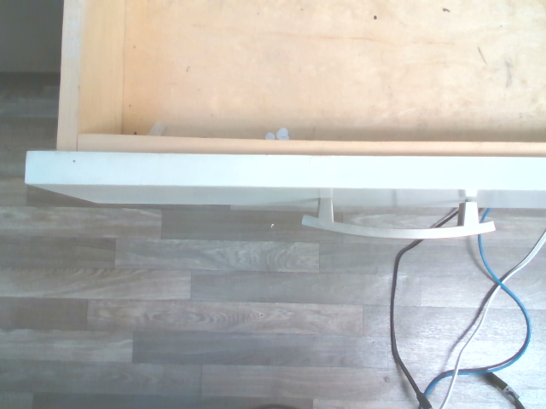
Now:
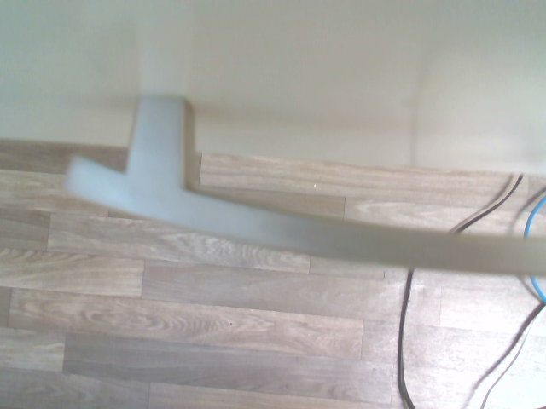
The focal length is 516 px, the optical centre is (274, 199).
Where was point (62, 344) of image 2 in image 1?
[131, 340]
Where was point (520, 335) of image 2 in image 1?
[482, 308]
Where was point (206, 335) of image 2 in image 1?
[242, 325]
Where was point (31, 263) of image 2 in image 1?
[102, 279]
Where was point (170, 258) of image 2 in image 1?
[211, 267]
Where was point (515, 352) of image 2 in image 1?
[478, 321]
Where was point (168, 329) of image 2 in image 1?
[213, 322]
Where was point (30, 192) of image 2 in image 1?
[98, 224]
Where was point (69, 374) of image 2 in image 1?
[138, 363]
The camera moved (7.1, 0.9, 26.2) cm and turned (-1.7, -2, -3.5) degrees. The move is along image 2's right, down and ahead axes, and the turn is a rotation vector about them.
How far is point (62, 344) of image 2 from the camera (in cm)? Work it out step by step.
Match in image 1: (131, 340)
Lens distortion: small
Corrected for the turn = (131, 340) rotated by (1.7, 2, 3.5) degrees = (143, 314)
Disparity in x = 143 - 62 = 81 px
Pixels from centre = 143 - 274 = -131 px
Depth = (focal length × move right - pixels from centre × move ahead) / disparity = (516 × 7.1 - (-131) × 26.2) / 81 = (3663.6 - (-3432.2)) / 81 = 7095.8 / 81 = 87.6 cm
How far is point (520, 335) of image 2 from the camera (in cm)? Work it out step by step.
Match in image 1: (482, 308)
Lens distortion: small
Corrected for the turn = (482, 308) rotated by (1.7, 2, 3.5) degrees = (495, 307)
Disparity in y = 307 - 335 = -28 px
Pixels from centre = 307 - 199 = 108 px
Depth = (focal length × move down - pixels from centre × move ahead) / disparity = (516 × 0.9 - 108 × 26.2) / (-28) = (464.4 - 2829.6) / (-28) = -2365.2 / (-28) = 84.5 cm
